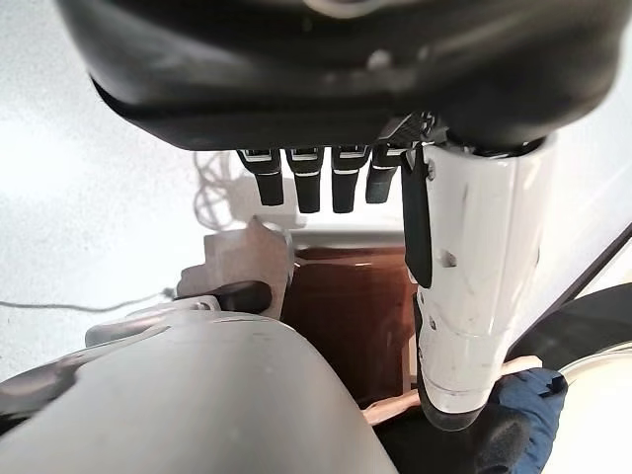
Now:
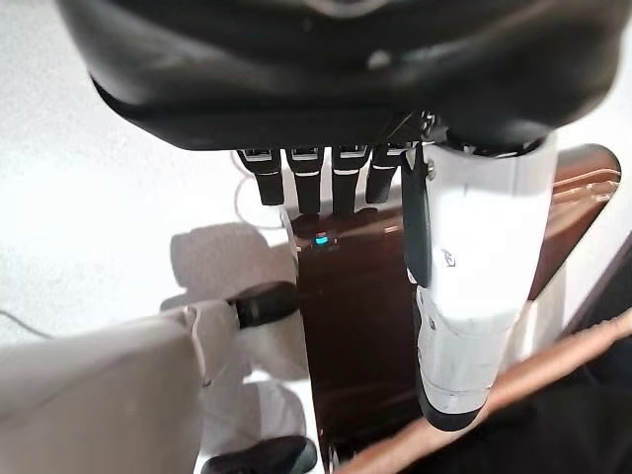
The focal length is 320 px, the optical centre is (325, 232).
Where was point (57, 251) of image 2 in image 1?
[51, 212]
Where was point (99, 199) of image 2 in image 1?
[103, 172]
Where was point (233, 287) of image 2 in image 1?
[212, 278]
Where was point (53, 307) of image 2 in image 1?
[34, 264]
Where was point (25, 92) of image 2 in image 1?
[52, 56]
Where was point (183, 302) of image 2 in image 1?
hidden
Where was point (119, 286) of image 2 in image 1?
[104, 257]
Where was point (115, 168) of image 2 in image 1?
[124, 147]
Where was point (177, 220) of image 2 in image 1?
[173, 207]
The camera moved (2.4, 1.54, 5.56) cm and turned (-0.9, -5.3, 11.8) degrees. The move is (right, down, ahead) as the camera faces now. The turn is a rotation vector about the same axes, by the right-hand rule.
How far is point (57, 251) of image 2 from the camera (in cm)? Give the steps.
Match in image 1: (51, 212)
Lens distortion: small
With the camera's turn undone = (51, 212) rotated by (0.9, 5.3, -11.8) degrees = (100, 258)
Disparity in x = 100 - 57 = 43 px
Pixels from centre = 100 - 325 = -225 px
Depth = (focal length × move right - pixels from centre × move ahead) / disparity = (320 × 2.4 - (-225) × 5.56) / 43 = (768 - (-1251)) / 43 = 2019 / 43 = 47.0 cm
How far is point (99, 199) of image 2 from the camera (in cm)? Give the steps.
Match in image 1: (103, 172)
Lens distortion: small
With the camera's turn undone = (103, 172) rotated by (0.9, 5.3, -11.8) degrees = (136, 212)
Disparity in x = 136 - 99 = 37 px
Pixels from centre = 136 - 325 = -189 px
Depth = (focal length × move right - pixels from centre × move ahead) / disparity = (320 × 2.4 - (-189) × 5.56) / 37 = (768 - (-1050.84)) / 37 = 1818.84 / 37 = 49.2 cm
